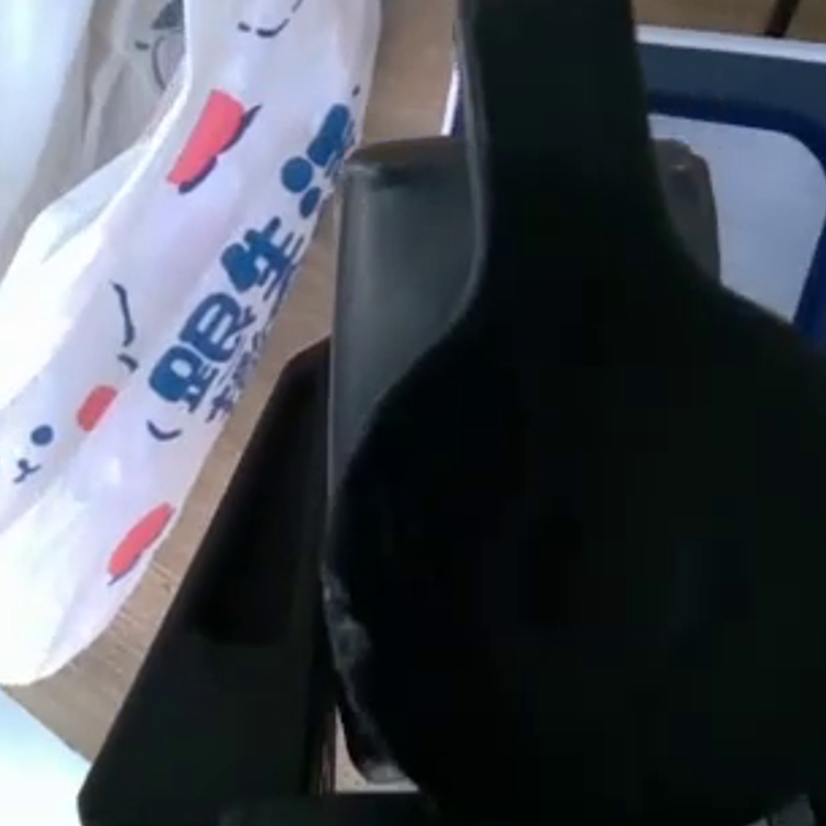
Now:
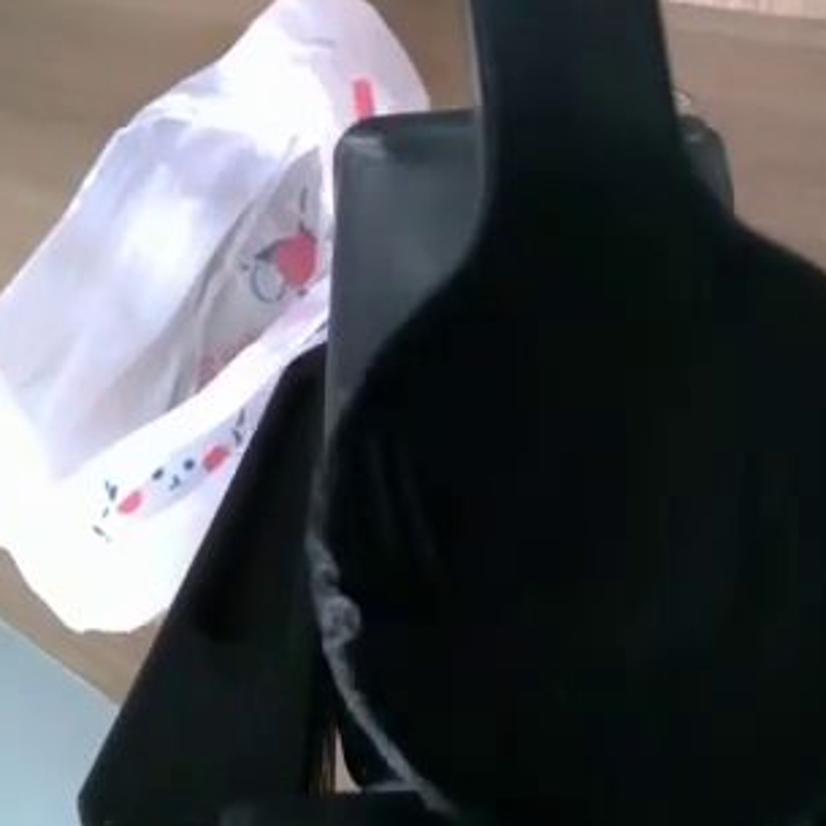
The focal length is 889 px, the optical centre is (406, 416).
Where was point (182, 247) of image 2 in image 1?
[39, 23]
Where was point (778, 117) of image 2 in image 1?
out of view
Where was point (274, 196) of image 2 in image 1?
out of view
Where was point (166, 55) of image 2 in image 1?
out of view
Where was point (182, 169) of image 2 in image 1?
out of view
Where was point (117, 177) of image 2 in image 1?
out of view
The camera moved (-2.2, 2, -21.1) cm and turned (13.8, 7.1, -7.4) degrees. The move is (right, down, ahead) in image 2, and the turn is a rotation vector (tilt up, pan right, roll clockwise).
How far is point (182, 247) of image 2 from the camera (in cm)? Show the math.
Same point in image 1: (39, 23)
Lens distortion: small
Corrected for the turn = (39, 23) rotated by (-13.8, -7.1, 7.4) degrees = (-21, 195)
Disparity in x = -21 - 182 = -203 px
Pixels from centre = -21 - 406 = -427 px
Depth = (focal length * move right - pixels from centre * move ahead) / disparity = (889 * (-2.2) - (-427) * (-21.1)) / (-203) = (-1955.8 - 9009.7) / (-203) = -10965.5 / (-203) = 54.0 cm
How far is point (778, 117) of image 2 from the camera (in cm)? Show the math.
Same point in image 1: out of view, so can't triangulate
Depth ≈ 44.5 cm
